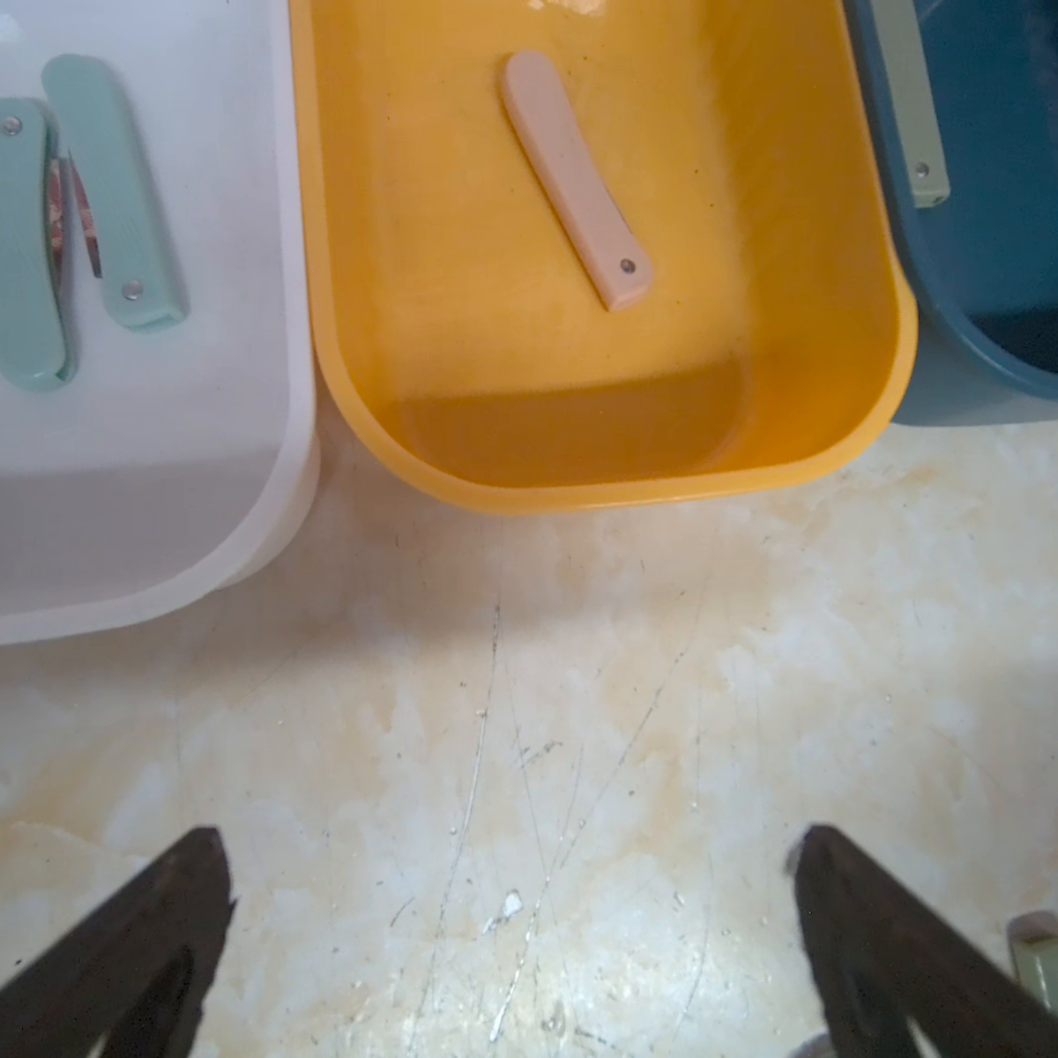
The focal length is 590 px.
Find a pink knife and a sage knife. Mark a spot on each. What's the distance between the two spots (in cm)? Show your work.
Pink knife: at (573, 178), depth: about 22.0 cm
Sage knife: at (921, 118), depth: about 24.0 cm
Offset in the image plane: about 14.8 cm
Depth offset = 24.0 - 22.0 = 2.0 cm
Distance = sqrt(offset in the image plane^2 + depth offset^2) = sqrt(14.8^2 + 2.0^2) = 14.9 cm
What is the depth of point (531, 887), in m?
0.193
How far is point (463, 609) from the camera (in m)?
0.204
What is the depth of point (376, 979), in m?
0.185
